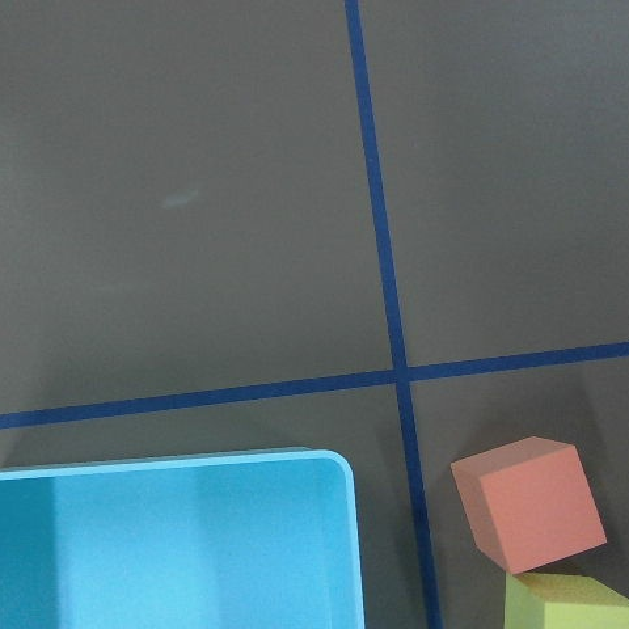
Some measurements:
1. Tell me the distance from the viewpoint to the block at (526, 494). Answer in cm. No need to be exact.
36 cm
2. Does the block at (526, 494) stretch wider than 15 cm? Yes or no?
no
